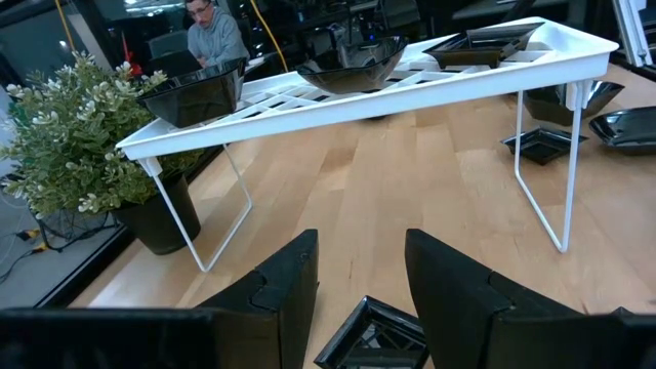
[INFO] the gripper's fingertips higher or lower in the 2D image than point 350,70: Lower.
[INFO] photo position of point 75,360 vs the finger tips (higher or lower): Lower.
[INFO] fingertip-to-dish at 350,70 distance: 5.9 inches.
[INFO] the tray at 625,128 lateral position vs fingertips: Right 11.4 inches.
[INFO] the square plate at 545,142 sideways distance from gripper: Right 8.9 inches.
